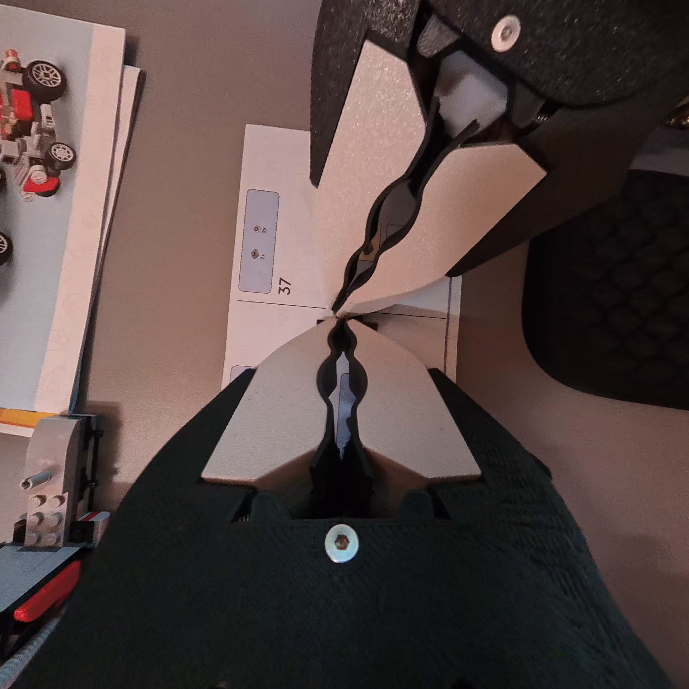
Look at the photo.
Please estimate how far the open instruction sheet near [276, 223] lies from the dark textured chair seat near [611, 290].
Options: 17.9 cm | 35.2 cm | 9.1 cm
17.9 cm
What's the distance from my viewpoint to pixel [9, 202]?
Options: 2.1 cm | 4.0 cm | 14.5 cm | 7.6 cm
14.5 cm
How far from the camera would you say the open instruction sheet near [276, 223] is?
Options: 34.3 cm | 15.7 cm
15.7 cm
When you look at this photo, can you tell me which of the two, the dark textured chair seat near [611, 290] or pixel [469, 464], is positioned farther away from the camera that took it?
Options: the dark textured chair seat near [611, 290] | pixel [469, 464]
the dark textured chair seat near [611, 290]
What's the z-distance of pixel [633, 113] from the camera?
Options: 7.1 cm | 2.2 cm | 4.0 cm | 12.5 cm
7.1 cm
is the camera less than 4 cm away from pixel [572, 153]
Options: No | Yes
No
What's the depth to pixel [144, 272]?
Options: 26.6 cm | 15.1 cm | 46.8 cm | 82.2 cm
15.1 cm
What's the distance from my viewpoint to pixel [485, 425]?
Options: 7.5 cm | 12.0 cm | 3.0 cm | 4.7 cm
7.5 cm
